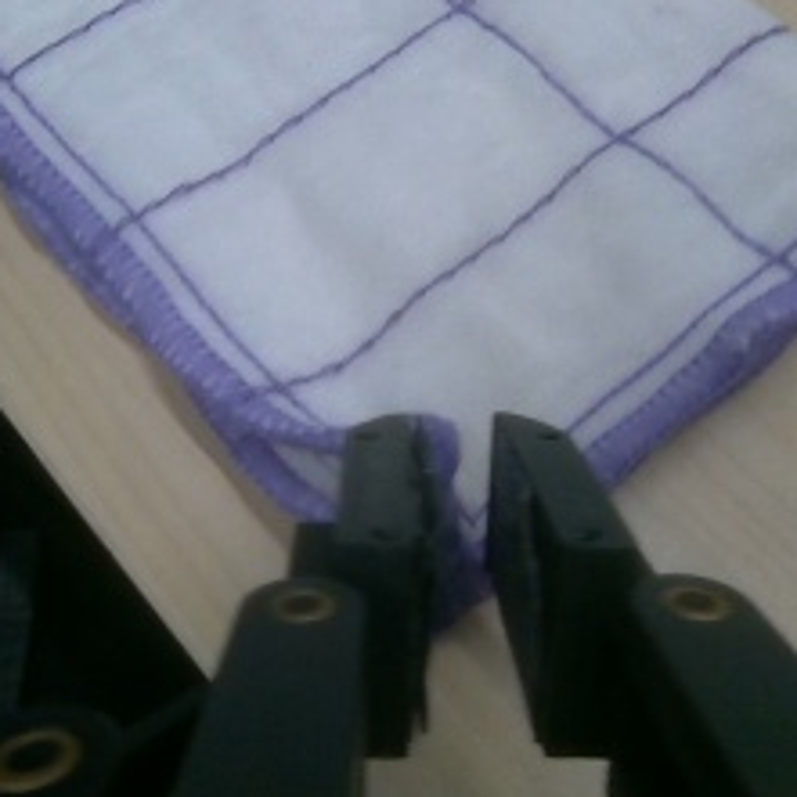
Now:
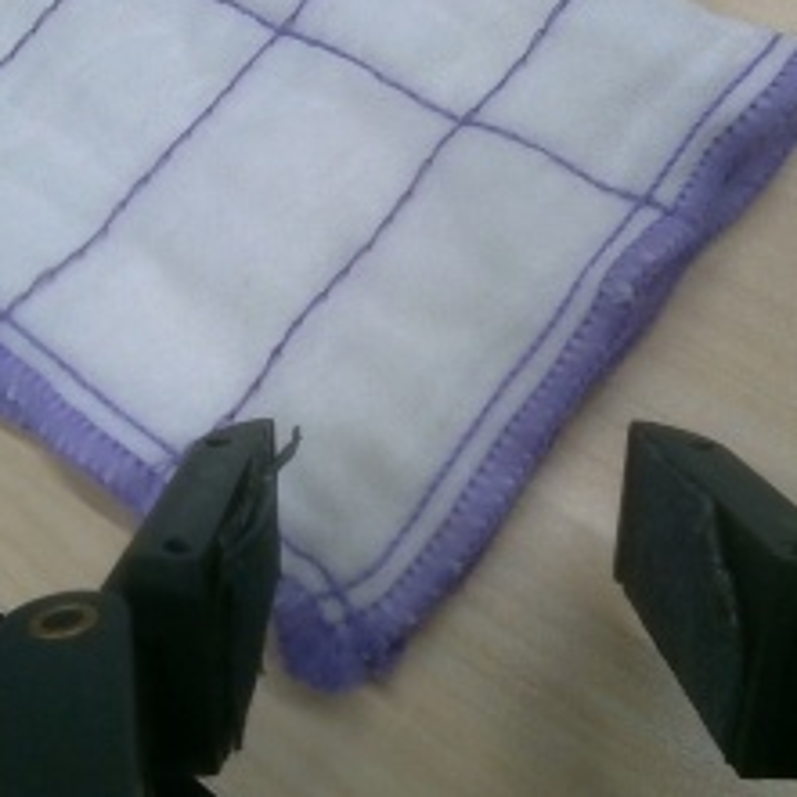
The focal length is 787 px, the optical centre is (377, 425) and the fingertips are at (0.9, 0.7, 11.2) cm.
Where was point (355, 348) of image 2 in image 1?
[470, 331]
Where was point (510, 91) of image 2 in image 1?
[670, 121]
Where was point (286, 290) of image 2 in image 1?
[415, 260]
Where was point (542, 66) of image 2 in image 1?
[708, 105]
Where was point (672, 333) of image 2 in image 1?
[770, 392]
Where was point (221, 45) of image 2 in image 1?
[398, 8]
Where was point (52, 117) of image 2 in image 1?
[220, 36]
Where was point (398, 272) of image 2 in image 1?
[525, 269]
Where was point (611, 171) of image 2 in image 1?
[751, 222]
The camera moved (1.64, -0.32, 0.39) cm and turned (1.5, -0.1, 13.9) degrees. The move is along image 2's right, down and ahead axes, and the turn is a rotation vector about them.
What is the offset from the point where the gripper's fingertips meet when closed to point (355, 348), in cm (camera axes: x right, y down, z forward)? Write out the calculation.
Same point in image 1: (470, 331)
Lens distortion: small
Without the rotation = (470, 331) rotated by (-1.5, 0.1, -13.9) degrees = (448, 332)
Shift in x = 448 - 355 = 93 px
Pixels from centre = 448 - 377 = 71 px
Depth = (focal length * move right - pixels from centre * move ahead) / shift = (787 * 1.64 - 71 * 0.39) / 93 = (1290.68 - 27.69) / 93 = 1262.99 / 93 = 13.6 cm
Right of the camera = (x - centre x) * depth / focal length = (355 - 377) * 13.6 / 787 = -0.4 cm
Down from the camera = (y - centre y) * depth / focal length = (348 - 425) * 13.6 / 787 = -1.3 cm
Offset = (right, down, depth) - fingertips = (-0.4, -1.3, 13.6) - (0.9, 0.7, 11.2) = (-1.3, -2.0, 2.4) cm
If I closed now, would that point be between the fingertips? no
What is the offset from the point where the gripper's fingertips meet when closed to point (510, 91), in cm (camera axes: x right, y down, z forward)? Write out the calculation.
Same point in image 1: (670, 121)
Lens distortion: small
Without the rotation = (670, 121) rotated by (-1.5, 0.1, -13.9) degrees = (590, 83)
Shift in x = 590 - 510 = 80 px
Pixels from centre = 590 - 377 = 213 px
Depth = (focal length * move right - pixels from centre * move ahead) / shift = (787 * 1.64 - 213 * 0.39) / 80 = (1290.68 - 83.07) / 80 = 1207.61 / 80 = 15.1 cm
Right of the camera = (x - centre x) * depth / focal length = (510 - 377) * 15.1 / 787 = 2.6 cm
Down from the camera = (y - centre y) * depth / focal length = (91 - 425) * 15.1 / 787 = -6.4 cm
Offset = (right, down, depth) - fingertips = (2.6, -6.4, 15.1) - (0.9, 0.7, 11.2) = (1.7, -7.1, 3.9) cm
If I closed now, would that point be between the fingertips? no
